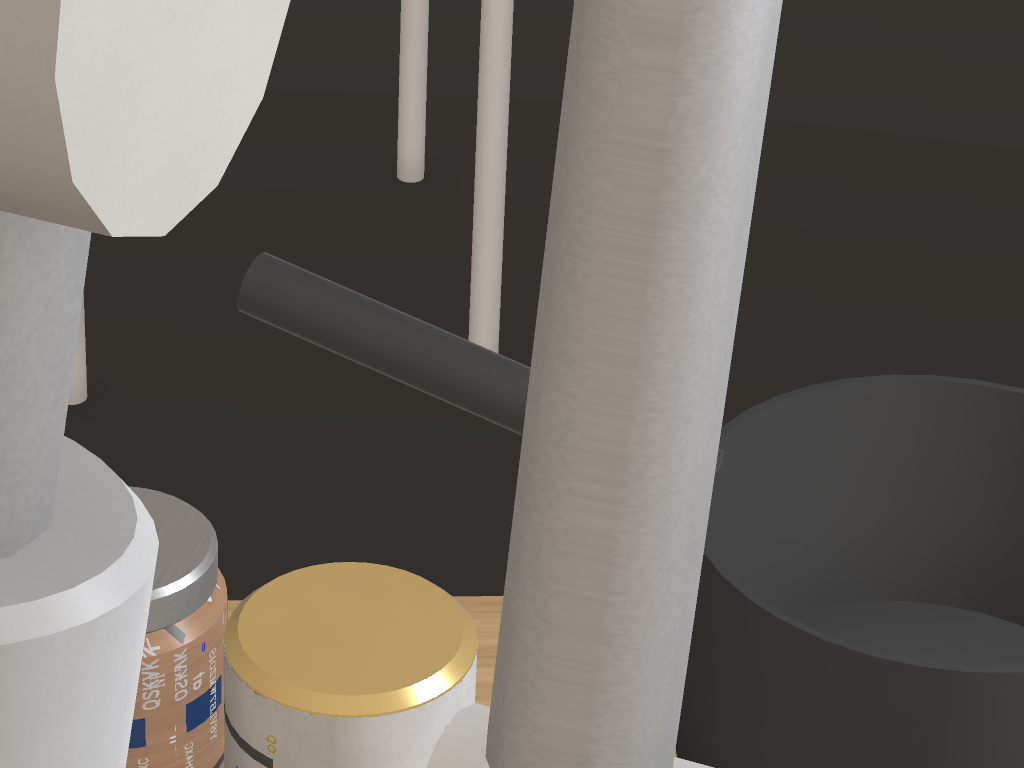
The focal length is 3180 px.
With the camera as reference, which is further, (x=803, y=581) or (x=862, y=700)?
(x=803, y=581)

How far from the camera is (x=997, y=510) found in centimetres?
110.7

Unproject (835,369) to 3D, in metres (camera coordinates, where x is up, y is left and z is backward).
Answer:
(0.014, -0.303, -2.979)

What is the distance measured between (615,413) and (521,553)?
4.7 centimetres

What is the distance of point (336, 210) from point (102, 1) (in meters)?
2.887

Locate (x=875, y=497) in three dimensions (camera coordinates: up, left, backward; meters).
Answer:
(-0.040, -0.127, -1.110)

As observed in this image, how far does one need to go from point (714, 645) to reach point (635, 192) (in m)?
0.327

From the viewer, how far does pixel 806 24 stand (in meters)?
3.626

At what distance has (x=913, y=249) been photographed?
3183 millimetres

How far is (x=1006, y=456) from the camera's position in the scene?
3.596 feet

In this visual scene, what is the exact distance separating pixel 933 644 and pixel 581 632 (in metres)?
0.397

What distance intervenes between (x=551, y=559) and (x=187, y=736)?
0.836ft

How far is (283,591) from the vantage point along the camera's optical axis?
0.941 meters

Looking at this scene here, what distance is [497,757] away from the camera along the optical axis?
76.3 cm

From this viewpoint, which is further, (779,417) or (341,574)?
(779,417)

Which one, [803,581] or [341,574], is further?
[803,581]

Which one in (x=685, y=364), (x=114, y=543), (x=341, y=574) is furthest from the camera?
(x=341, y=574)

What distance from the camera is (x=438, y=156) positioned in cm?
331.3

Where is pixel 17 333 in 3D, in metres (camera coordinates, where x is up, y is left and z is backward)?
(0.006, 0.055, -0.354)

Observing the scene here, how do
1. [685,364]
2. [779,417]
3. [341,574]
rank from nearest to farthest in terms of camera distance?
[685,364], [341,574], [779,417]

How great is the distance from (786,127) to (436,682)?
8.330ft

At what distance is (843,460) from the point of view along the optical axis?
3.607ft

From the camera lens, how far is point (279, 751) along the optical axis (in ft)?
2.989
